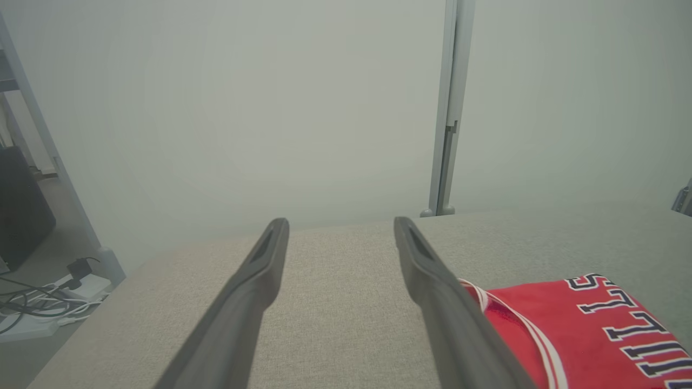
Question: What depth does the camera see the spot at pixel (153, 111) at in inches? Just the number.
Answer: 24.1

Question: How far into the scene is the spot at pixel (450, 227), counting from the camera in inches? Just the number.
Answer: 18.9

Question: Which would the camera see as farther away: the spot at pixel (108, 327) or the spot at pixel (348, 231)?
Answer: spot at pixel (348, 231)

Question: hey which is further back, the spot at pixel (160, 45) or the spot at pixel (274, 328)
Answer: spot at pixel (160, 45)

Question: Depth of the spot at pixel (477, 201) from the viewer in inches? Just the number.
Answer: 33.7

